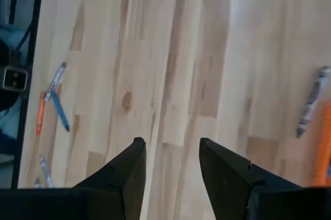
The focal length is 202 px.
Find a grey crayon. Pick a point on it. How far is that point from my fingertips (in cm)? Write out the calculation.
Where the fingertips would meet: pixel (176, 145), depth ≈ 10.9 cm
Grey crayon: pixel (313, 101), depth ≈ 24.5 cm
Forward = object depth − fingertip depth = 24.5 − 10.9 = 13.6 cm
Right of the fingertips ≈ 18.2 cm
Down from the fingertips ≈ -3.1 cm
Total distance = √(forward² + right² + down²) = √(13.6² + 18.2² + (-3.1)²) = 22.9 cm
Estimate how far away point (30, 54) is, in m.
0.447
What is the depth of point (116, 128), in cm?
35.6
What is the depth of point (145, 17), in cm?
34.3
